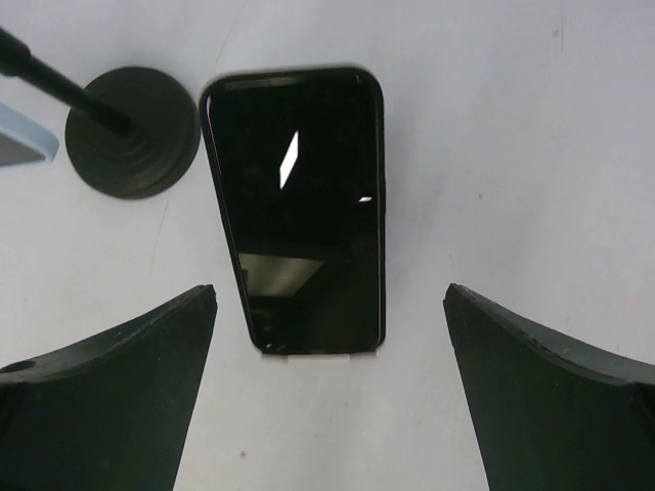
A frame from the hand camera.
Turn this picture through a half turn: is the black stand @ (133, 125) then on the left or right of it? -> right
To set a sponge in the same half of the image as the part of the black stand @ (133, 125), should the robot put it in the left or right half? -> left
